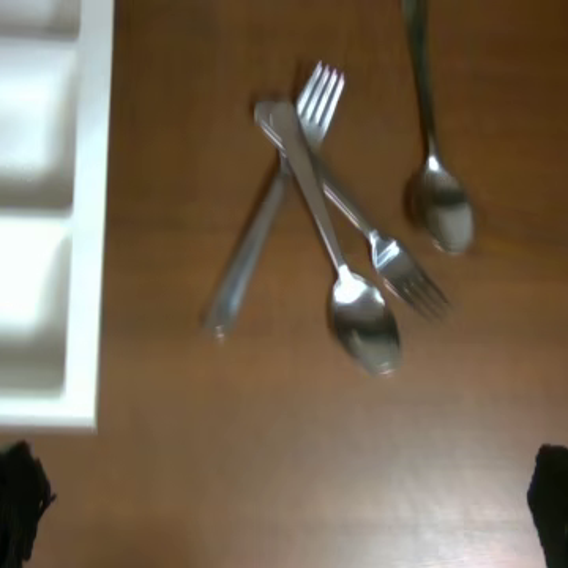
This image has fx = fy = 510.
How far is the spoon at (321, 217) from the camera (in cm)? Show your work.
Actual size ≈ 20.1 cm
Endpoints: (276, 103), (383, 373)
Apparent size = √((383 - 276)² + (373 - 103)²) = 290 px
Distance = focal length × actual size / apparent size = 510 × 20.1 / 290 = 35.3 cm
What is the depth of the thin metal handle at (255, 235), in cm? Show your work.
Actual size ≈ 12.4 cm
Endpoints: (214, 333), (285, 166)
Apparent size = √((285 - 214)² + (333 - 166)²) = 181 px
Distance = focal length × actual size / apparent size = 510 × 12.4 / 181 = 34.9 cm
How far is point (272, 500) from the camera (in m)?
0.347
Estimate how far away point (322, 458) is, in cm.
35.2
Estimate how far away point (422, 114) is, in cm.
36.4
